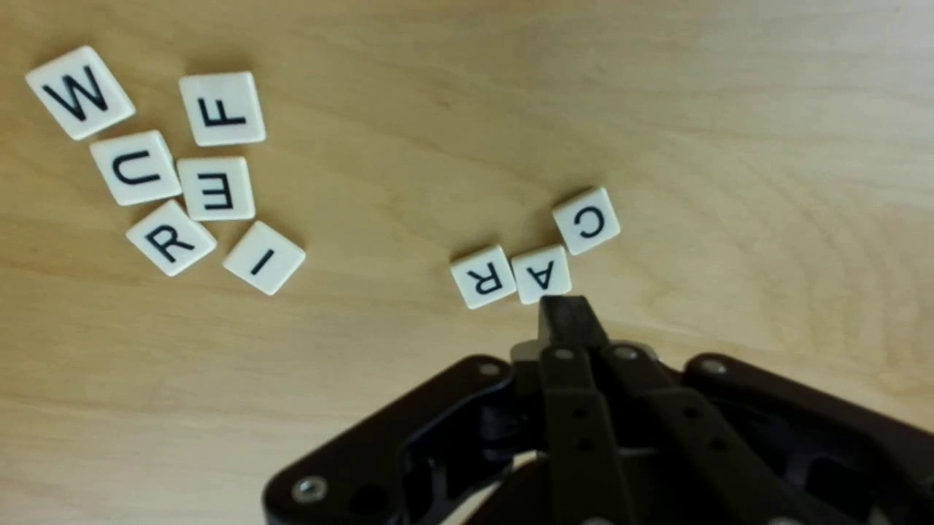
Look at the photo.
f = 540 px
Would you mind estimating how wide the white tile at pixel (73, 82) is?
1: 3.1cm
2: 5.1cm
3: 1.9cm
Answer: 3: 1.9cm
